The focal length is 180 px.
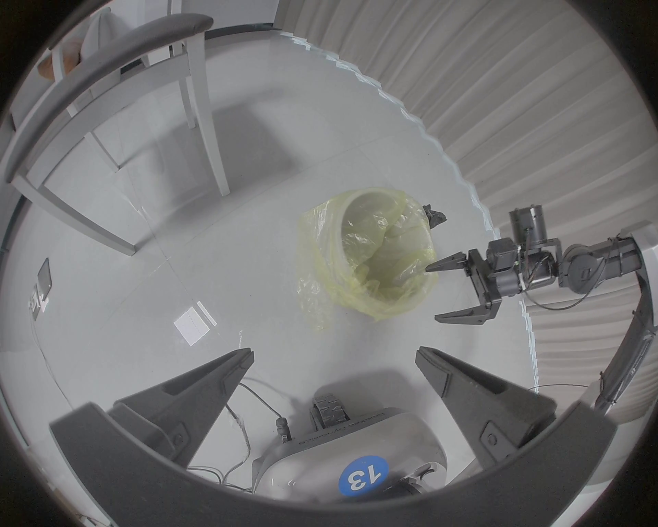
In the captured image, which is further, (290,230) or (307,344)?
(290,230)

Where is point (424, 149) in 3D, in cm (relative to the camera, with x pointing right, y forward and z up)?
(57.5, 86.5, 68.5)

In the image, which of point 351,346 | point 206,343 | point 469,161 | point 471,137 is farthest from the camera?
point 469,161

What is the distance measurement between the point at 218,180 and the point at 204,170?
0.148 meters

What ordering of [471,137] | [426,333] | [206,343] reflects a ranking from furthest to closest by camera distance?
1. [471,137]
2. [426,333]
3. [206,343]

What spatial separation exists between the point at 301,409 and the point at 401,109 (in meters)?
1.650

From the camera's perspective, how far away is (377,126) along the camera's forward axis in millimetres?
764

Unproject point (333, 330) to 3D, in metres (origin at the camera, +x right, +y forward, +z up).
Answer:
(0.016, 0.486, -0.187)

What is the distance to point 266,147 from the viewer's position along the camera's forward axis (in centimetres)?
53.6

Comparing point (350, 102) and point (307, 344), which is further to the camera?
point (350, 102)

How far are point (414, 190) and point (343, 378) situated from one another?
793 mm

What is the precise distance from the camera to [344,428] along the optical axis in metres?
0.263

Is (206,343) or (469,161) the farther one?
(469,161)

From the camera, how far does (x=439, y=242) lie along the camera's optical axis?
2.334ft

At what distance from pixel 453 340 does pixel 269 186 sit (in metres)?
0.941

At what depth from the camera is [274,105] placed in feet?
1.938

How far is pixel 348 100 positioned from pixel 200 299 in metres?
1.135

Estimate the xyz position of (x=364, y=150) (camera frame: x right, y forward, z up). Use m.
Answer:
(0.156, 0.680, 0.490)

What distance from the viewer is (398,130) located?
2.698 ft

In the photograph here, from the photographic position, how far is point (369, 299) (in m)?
0.274

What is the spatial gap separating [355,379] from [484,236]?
3.739ft

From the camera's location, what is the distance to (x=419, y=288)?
12.07 inches

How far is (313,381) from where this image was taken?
43.8 centimetres
